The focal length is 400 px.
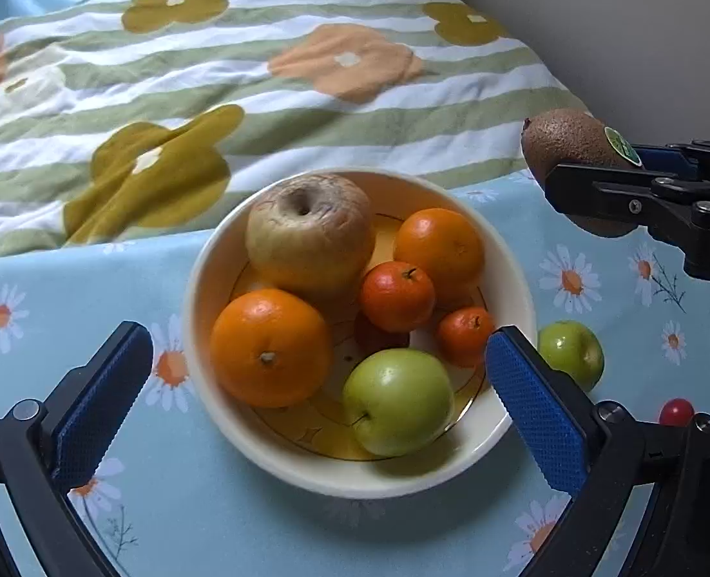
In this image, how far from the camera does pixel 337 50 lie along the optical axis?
64.9cm

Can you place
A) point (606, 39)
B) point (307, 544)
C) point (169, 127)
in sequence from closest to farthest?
1. point (307, 544)
2. point (169, 127)
3. point (606, 39)

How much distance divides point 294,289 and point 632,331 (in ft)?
0.876

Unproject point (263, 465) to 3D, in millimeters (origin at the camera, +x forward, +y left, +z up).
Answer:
(169, 40, -85)

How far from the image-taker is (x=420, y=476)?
0.178 meters

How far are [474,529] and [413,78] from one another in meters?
0.682

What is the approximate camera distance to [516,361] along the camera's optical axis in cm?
9.9

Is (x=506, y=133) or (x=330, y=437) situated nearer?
(x=330, y=437)

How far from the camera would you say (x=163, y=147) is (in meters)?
0.483

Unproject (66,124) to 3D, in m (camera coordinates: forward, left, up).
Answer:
(0.510, 0.500, 0.262)

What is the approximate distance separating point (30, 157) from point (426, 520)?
717 mm

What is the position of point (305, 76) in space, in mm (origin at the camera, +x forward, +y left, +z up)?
(605, 81, 360)

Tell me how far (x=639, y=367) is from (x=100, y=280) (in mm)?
402

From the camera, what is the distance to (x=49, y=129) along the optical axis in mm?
499

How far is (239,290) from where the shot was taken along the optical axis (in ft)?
0.768

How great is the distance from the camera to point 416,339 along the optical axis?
0.774ft

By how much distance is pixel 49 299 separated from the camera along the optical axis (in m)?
0.216

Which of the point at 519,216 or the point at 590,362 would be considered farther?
the point at 519,216

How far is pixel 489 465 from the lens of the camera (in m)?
0.214

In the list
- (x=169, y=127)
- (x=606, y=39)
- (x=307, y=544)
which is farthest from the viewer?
(x=606, y=39)

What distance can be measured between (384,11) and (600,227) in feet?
2.875

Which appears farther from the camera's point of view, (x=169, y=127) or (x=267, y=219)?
(x=169, y=127)

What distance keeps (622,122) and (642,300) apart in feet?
2.301
